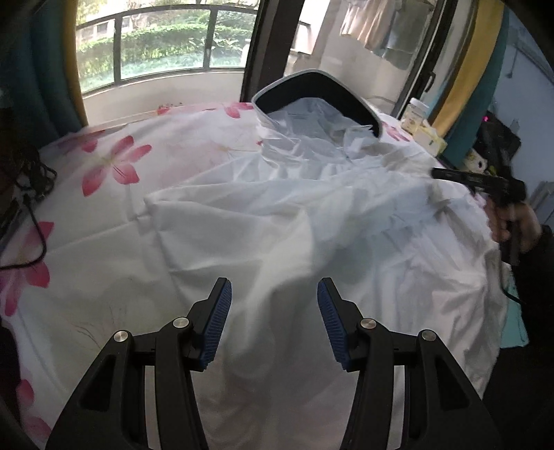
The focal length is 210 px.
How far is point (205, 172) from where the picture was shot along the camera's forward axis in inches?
8.42

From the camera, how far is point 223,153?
246mm

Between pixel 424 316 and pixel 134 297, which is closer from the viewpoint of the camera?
pixel 134 297

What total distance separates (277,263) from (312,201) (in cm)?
8.0

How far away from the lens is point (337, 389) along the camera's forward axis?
11.0 cm

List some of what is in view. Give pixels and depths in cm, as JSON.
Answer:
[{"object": "large white hooded jacket", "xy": [311, 215], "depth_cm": 19.2}, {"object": "stiff dark brim", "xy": [321, 90], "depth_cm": 33.9}, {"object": "flowered sheet", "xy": [103, 166], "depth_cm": 18.7}]

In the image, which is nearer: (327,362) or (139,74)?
(327,362)

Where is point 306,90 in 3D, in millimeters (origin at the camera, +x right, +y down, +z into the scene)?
(59, -250, 332)

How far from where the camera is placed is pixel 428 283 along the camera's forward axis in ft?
0.605

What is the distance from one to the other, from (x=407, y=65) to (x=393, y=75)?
297 millimetres

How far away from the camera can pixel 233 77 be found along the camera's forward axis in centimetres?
145.7

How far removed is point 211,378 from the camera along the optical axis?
102 millimetres

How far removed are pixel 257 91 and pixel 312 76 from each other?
0.518 ft

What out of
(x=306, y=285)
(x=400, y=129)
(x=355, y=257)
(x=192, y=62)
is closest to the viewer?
(x=306, y=285)

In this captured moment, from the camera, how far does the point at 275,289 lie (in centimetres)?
14.5

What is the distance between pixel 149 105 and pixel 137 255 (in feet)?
5.481

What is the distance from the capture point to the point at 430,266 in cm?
20.0

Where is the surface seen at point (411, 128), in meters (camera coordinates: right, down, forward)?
(0.418, -0.301, 0.506)
